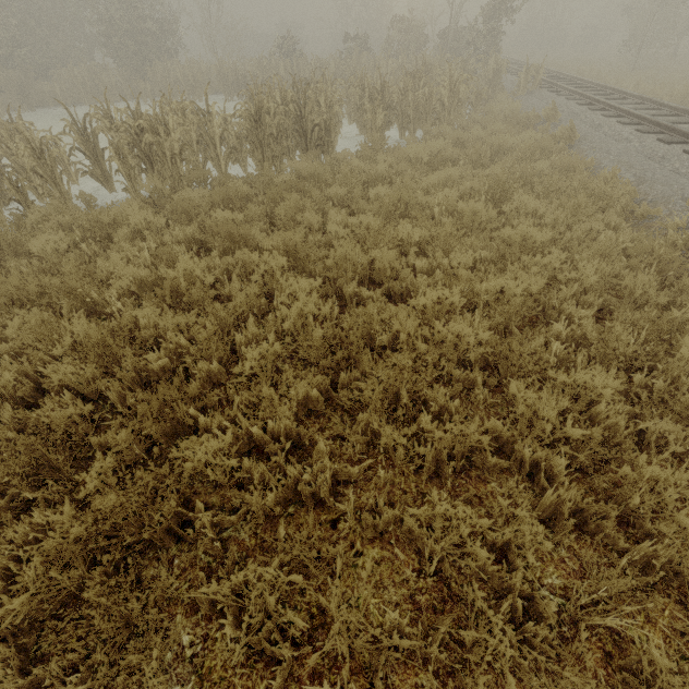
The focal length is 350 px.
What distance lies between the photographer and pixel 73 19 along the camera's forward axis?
22.8 meters

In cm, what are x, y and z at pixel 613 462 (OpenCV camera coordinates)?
(213, 94, 276)

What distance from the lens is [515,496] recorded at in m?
2.85

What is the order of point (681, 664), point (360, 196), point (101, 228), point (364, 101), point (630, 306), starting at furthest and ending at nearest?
point (364, 101)
point (360, 196)
point (101, 228)
point (630, 306)
point (681, 664)

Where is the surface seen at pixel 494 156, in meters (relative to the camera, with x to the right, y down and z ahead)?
(4.08, -5.13, 9.49)

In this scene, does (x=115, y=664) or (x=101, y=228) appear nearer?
(x=115, y=664)

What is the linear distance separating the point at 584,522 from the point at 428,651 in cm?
155

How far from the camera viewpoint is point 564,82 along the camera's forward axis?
15718 millimetres

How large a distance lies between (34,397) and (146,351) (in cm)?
114

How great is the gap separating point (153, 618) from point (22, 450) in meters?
1.80

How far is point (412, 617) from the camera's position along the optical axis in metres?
2.32

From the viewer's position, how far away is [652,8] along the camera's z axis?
18650 mm

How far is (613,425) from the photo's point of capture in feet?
9.81

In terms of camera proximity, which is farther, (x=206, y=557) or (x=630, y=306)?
(x=630, y=306)

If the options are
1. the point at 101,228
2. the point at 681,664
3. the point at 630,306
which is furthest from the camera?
the point at 101,228

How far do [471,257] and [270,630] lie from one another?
4.61 m

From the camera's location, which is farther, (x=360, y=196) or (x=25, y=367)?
(x=360, y=196)

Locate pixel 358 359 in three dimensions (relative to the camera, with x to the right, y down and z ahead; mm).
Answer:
(139, 150, 3562)

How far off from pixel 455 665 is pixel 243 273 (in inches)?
192

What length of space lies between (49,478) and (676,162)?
1144 cm

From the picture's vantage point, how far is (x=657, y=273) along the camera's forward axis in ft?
15.5

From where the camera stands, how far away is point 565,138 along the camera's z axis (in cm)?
933

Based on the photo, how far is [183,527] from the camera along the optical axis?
9.18 ft
